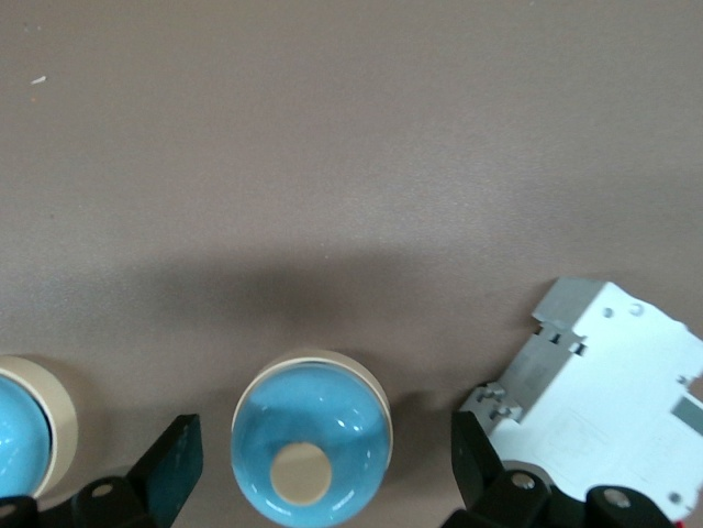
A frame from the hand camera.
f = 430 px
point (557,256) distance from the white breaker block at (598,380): 0.05 m
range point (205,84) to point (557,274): 0.16 m
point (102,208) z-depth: 0.17 m
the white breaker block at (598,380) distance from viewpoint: 0.14 m
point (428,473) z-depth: 0.17 m
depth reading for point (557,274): 0.17 m
